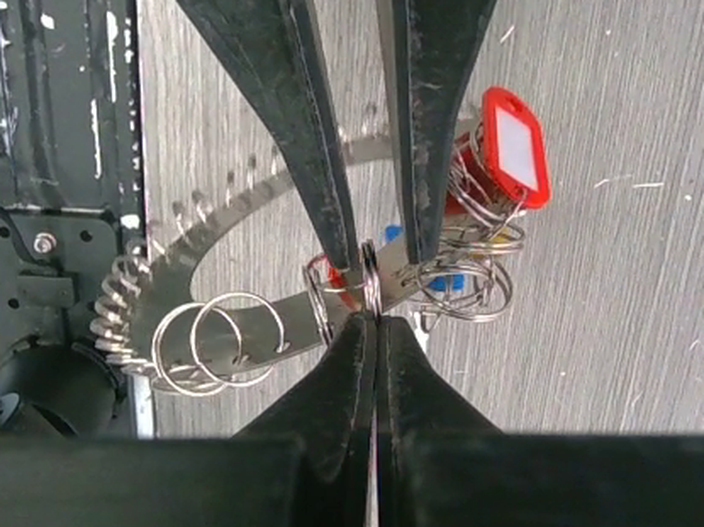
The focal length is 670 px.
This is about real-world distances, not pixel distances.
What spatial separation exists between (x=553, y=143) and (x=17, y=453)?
13.28 inches

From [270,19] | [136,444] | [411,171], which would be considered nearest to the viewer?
[136,444]

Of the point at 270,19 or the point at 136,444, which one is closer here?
the point at 136,444

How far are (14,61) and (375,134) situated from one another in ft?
0.57

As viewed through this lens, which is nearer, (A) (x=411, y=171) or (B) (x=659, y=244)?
(A) (x=411, y=171)

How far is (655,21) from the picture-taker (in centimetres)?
31.8

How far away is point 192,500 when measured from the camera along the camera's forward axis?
0.03m

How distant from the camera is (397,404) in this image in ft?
0.30

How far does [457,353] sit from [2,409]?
0.23m

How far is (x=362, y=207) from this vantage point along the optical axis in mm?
352

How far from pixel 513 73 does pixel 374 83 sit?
7.0 centimetres

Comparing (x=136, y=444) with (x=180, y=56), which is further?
(x=180, y=56)

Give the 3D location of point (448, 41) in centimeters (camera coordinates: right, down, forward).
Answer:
(1.4, -3.3, 9.7)

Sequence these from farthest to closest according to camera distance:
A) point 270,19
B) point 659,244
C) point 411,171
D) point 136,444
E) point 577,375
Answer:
point 577,375 → point 659,244 → point 411,171 → point 270,19 → point 136,444

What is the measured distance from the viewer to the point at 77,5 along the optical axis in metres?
0.31

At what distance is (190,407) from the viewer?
0.40 m

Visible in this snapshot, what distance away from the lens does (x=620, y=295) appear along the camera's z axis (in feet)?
1.24

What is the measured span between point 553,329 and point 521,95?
13.9cm

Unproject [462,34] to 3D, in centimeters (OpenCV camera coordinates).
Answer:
(1.6, -3.4, 9.6)

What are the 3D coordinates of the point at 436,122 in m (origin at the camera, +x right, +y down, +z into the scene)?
(0.014, -0.023, 0.109)

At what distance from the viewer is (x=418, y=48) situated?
0.318 ft

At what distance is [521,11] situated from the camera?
31.4 cm

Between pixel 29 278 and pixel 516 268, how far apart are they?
0.857ft
